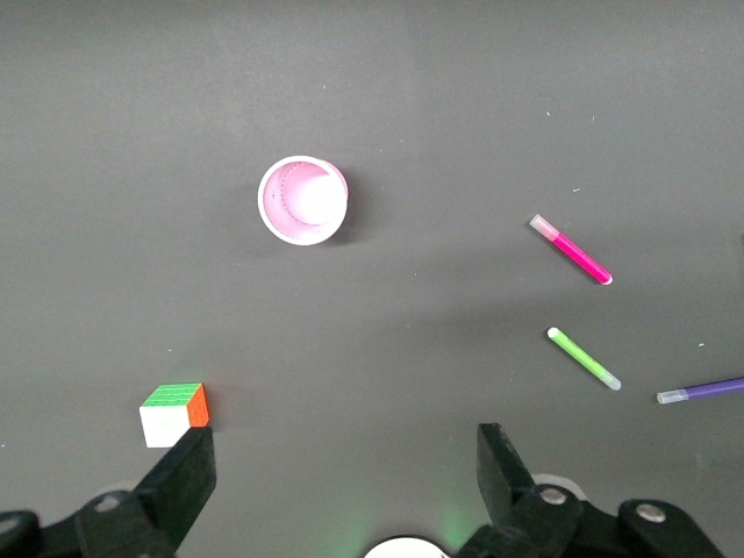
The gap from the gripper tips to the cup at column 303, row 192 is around 0.43m.
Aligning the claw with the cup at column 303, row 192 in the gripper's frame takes 0.08m to the left and 0.14m up.
